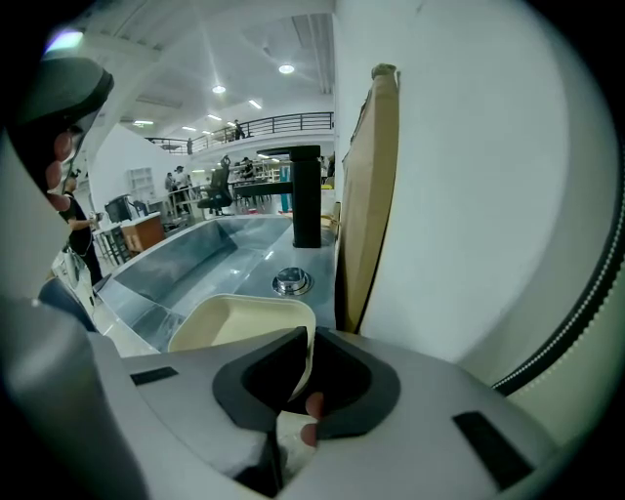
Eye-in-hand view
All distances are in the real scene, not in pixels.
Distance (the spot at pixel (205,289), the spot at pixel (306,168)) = 15.8 inches
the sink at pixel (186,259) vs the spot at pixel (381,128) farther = The sink at pixel (186,259)
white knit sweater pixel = White knit sweater not found
